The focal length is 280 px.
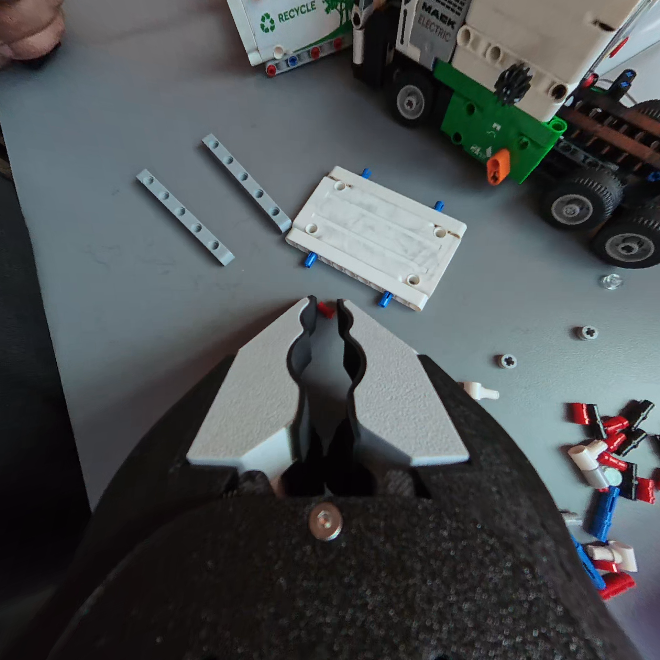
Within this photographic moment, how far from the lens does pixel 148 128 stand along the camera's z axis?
191 mm

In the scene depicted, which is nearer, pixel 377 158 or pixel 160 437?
pixel 160 437

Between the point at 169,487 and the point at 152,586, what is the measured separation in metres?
0.02

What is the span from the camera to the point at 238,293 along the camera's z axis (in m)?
0.16

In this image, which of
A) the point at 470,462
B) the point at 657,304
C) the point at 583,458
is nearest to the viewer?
the point at 470,462

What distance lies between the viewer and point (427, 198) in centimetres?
16.9

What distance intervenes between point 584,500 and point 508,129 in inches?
7.09

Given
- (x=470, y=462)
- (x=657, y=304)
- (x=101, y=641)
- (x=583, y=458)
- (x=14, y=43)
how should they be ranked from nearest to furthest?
(x=101, y=641), (x=470, y=462), (x=583, y=458), (x=657, y=304), (x=14, y=43)

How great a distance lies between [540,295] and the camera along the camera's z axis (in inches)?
5.95

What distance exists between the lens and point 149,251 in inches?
6.67

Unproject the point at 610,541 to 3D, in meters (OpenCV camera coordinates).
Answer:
(0.124, 0.093, 0.122)

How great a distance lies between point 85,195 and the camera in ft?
0.59

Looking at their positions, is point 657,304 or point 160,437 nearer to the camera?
point 160,437

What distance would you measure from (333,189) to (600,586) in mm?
224

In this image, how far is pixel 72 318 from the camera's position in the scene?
0.16 metres

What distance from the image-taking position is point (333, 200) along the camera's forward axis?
0.16 meters

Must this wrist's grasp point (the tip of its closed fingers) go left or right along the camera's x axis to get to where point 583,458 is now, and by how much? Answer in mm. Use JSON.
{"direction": "right", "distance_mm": 116}

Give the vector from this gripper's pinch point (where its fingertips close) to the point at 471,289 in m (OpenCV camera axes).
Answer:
(0.079, -0.008, 0.002)

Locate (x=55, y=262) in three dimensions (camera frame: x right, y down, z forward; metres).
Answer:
(-0.169, -0.041, 0.170)

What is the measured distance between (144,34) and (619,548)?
1.393 feet

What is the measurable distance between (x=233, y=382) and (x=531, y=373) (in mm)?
145

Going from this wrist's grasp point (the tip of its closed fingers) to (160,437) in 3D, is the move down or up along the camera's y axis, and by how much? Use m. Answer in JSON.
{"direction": "down", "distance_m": 0.042}

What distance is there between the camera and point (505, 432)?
0.07 meters

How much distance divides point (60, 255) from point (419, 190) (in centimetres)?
22.6

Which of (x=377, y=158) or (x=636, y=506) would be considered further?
(x=377, y=158)

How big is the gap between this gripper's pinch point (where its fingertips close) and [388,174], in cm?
9.3

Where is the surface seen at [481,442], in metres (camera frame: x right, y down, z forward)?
(0.037, 0.027, 0.067)
